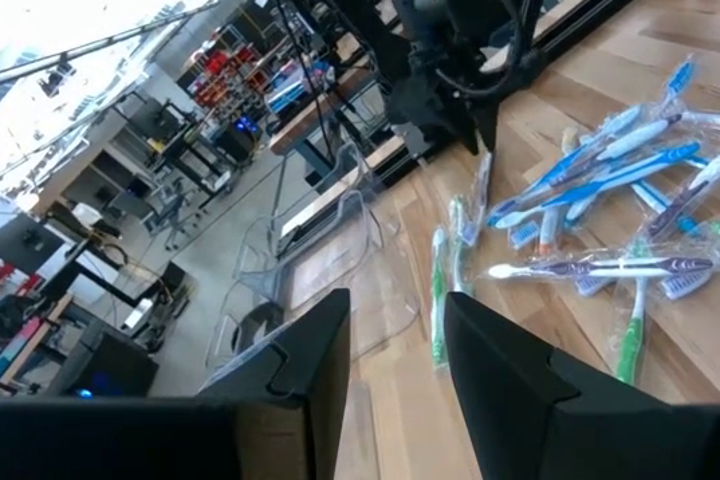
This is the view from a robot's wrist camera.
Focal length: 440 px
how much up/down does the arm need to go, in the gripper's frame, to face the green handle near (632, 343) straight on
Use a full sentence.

On the wrist cam picture, the green handle near (632, 343) is away from where the fingers aim, vertically, by 11.8 cm down.

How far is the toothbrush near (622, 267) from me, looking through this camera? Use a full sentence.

Measured from the camera, the toothbrush near (622, 267) is 32.5 cm away.

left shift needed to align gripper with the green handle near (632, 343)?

No

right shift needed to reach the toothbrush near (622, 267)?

Yes

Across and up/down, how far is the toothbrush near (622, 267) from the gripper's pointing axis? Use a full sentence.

The alignment correction needed for the toothbrush near (622, 267) in the gripper's frame is 18.5 cm right and 7.3 cm down.

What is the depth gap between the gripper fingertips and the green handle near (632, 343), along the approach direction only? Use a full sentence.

In the gripper's forward direction, the gap from the tips to the green handle near (632, 343) measures 16.9 cm.

